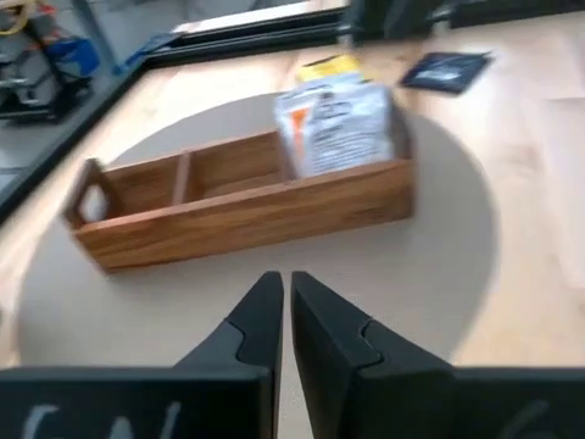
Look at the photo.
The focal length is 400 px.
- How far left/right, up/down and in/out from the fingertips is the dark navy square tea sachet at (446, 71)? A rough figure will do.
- Right by 183mm, up by 64mm, forward by 321mm.
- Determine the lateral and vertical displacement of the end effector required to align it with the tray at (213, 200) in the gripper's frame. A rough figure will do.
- Left by 36mm, down by 21mm.
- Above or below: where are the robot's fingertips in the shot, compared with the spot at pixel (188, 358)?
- Above.
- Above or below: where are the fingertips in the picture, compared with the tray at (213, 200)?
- Below.
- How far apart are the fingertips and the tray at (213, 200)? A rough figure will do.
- 165mm.
